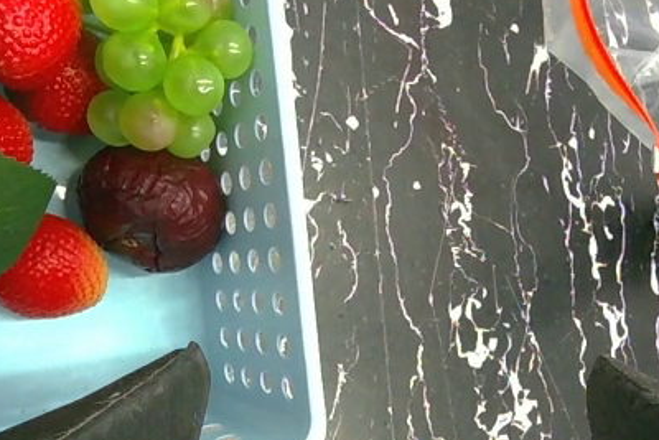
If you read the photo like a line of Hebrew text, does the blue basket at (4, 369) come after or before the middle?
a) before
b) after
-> b)
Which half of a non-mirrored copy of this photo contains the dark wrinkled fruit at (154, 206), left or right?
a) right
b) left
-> b)
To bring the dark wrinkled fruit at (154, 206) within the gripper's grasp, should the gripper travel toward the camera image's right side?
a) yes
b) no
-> b)
